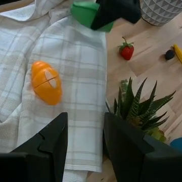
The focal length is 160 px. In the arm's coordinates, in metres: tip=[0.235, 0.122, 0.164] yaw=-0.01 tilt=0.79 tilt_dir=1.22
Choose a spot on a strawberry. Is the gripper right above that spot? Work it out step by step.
Strawberry: at (126, 49)
Where the gripper would land: (44, 143)
Gap right in the image ≈ 0.167 m
Gap up in the image ≈ 0.206 m
Image right, in the arm's axes = (cos(yaw), sin(yaw)) = (cos(-0.01), sin(-0.01)) = (1.000, -0.010)
Image up, in the arm's axes = (-sin(yaw), cos(yaw)) = (0.010, 1.000)
Move = gap right · image right + gap up · image up = 0.167 · (1.000, -0.010) + 0.206 · (0.010, 1.000) = (0.169, 0.204) m
New position = tip + move = (0.235, 0.122) + (0.169, 0.204) = (0.404, 0.326) m
Length of the move = √(0.169² + 0.204²) = 0.265 m
Lined up (within 0.02 m)? 0.265 ≥ 0.02, so no
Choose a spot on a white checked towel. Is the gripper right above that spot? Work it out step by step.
White checked towel: at (7, 86)
Where the gripper would land: (44, 143)
Gap right in the image ≈ -0.069 m
Gap up in the image ≈ 0.082 m
Image right, in the arm's axes = (cos(yaw), sin(yaw)) = (cos(-0.01), sin(-0.01)) = (1.000, -0.010)
Image up, in the arm's axes = (-sin(yaw), cos(yaw)) = (0.010, 1.000)
Move = gap right · image right + gap up · image up = -0.069 · (1.000, -0.010) + 0.082 · (0.010, 1.000) = (-0.068, 0.083) m
New position = tip + move = (0.235, 0.122) + (-0.068, 0.083) = (0.167, 0.205) m
Length of the move = √((-0.068)² + 0.083²) = 0.107 m
Lined up (within 0.02 m)? 0.107 ≥ 0.02, so no
